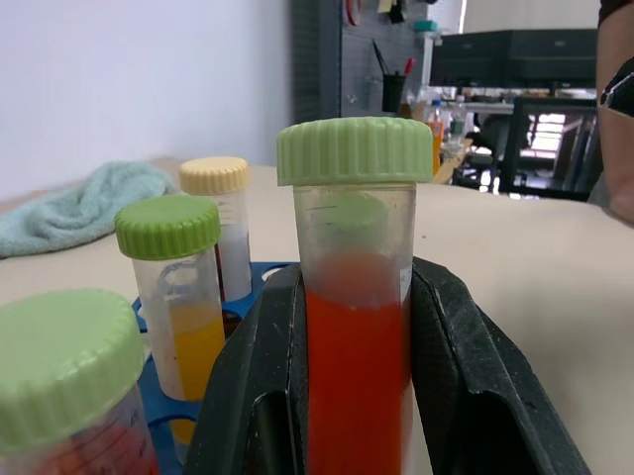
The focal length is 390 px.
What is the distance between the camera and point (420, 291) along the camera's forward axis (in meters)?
0.077

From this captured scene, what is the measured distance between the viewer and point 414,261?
0.085 meters

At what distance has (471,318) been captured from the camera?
0.220 feet

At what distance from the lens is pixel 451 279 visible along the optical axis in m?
0.078

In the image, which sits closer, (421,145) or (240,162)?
(421,145)

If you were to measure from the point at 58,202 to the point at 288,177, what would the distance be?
43.7 cm

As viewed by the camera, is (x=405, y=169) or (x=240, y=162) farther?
(x=240, y=162)

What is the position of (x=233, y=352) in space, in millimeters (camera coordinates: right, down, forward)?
(-14, 19, 65)

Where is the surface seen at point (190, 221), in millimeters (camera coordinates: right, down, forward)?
(-42, -6, 129)

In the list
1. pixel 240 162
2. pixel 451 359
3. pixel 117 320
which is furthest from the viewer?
pixel 240 162

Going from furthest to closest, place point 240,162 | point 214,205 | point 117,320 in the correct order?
point 240,162
point 214,205
point 117,320

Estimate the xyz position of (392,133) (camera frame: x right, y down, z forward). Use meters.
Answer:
(0.013, -0.019, 0.069)

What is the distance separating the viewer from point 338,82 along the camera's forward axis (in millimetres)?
1065

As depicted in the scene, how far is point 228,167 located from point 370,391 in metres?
0.142

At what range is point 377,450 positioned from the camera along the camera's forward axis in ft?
0.272

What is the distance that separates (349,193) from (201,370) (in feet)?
0.371

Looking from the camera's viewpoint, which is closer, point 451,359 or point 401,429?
point 451,359

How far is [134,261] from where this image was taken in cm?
13.2

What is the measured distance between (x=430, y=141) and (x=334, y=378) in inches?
2.04

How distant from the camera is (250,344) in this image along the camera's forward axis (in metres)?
0.065

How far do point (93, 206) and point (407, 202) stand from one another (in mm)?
422

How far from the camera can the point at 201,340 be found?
0.490ft

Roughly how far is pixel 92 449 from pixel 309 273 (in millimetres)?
55
